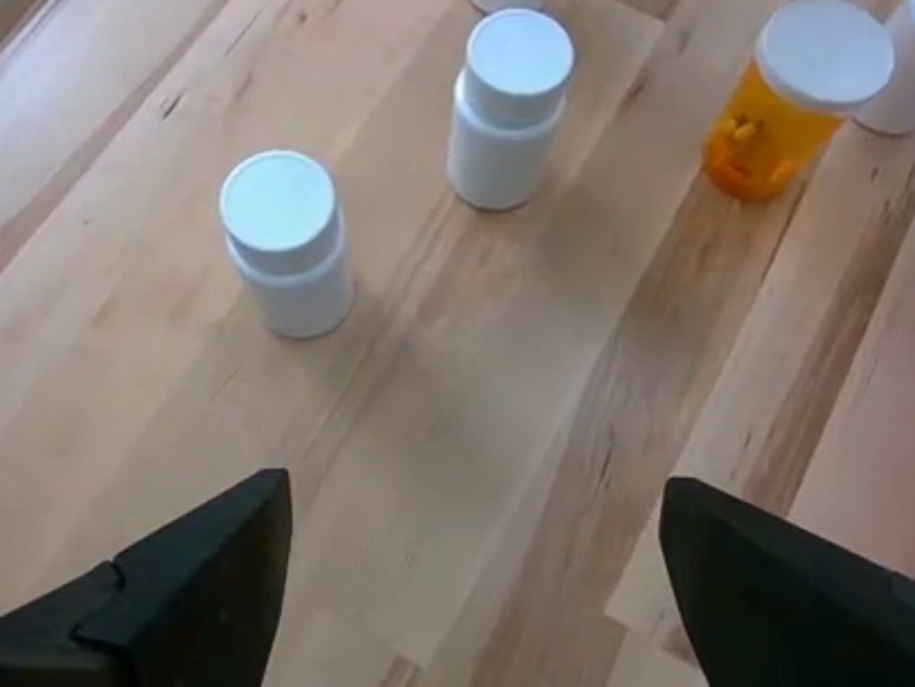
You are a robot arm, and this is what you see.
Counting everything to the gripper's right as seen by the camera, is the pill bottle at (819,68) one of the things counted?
Yes.
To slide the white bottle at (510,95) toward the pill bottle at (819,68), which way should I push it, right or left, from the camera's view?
Right.
